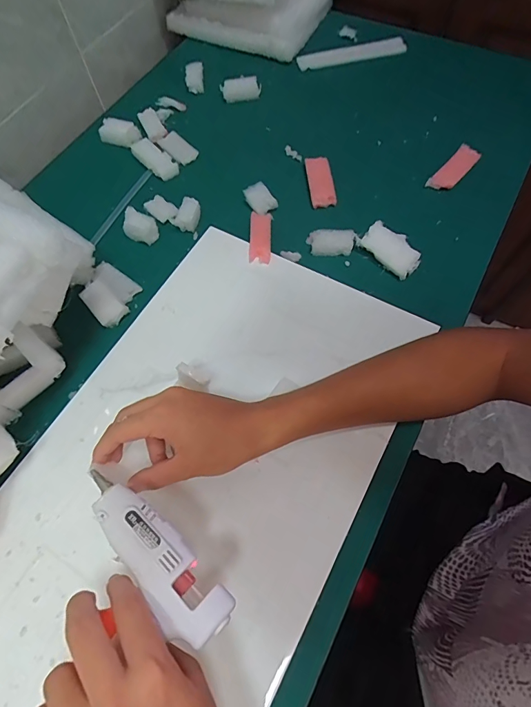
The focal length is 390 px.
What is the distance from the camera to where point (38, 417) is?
1.338ft

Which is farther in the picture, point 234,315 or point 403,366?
point 234,315

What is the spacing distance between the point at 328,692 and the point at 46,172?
76.8 cm

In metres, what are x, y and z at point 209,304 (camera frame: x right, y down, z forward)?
(-0.065, -0.057, 0.453)

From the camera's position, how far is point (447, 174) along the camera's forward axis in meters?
0.51

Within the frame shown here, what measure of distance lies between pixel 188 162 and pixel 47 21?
24.5 centimetres

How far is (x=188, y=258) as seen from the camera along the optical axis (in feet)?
1.56

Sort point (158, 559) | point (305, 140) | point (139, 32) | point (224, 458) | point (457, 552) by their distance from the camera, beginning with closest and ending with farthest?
point (158, 559) < point (224, 458) < point (457, 552) < point (305, 140) < point (139, 32)

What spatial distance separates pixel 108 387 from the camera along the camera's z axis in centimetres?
40.9

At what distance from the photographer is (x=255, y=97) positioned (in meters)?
0.58

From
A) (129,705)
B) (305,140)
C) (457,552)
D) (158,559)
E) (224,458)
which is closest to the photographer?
(129,705)

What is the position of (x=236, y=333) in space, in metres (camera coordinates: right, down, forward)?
(-0.033, -0.022, 0.439)

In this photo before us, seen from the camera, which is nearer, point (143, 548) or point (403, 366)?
point (143, 548)

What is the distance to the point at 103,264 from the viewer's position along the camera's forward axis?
0.47 metres

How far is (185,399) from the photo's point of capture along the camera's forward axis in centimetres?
31.6

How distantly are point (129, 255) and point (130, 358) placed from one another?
0.14 meters

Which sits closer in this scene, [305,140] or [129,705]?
[129,705]

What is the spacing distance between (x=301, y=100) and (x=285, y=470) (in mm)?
518

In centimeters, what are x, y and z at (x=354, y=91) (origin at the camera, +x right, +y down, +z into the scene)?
(15.1, -44.2, 66.4)

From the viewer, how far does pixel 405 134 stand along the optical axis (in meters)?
0.77

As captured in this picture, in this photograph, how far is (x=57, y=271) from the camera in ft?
1.08

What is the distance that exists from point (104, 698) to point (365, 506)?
0.816ft

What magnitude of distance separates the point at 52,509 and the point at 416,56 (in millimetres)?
809
